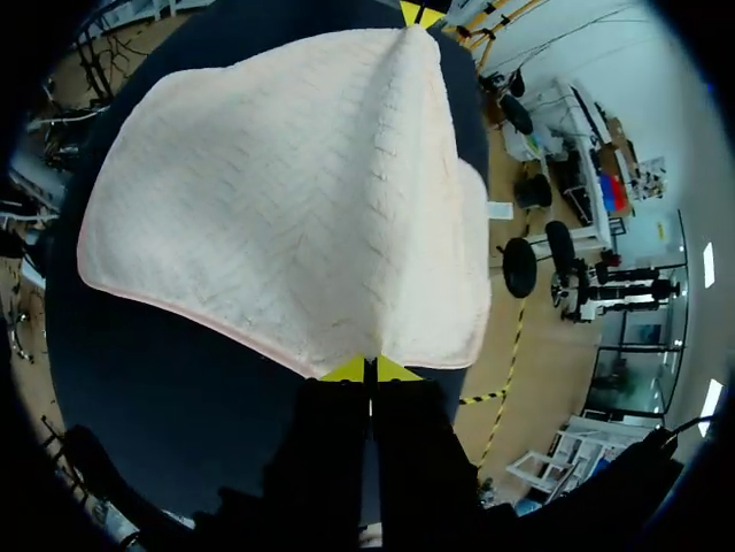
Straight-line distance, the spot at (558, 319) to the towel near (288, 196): 2.62 metres.
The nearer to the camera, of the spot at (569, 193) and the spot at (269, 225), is the spot at (269, 225).
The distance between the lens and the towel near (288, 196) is 0.19 metres.
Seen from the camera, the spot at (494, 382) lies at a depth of 1.42 metres.
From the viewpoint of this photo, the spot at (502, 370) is 1.45 metres away.
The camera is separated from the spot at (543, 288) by 1.74 metres.
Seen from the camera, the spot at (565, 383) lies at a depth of 2.01 metres.
